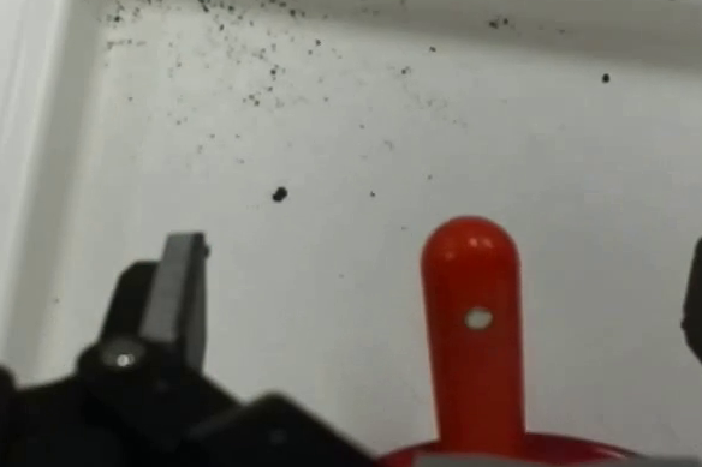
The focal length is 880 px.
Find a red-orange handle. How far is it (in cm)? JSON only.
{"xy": [471, 280], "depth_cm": 15.4}
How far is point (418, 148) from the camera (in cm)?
25.2
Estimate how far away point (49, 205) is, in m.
0.24
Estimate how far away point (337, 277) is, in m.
0.24
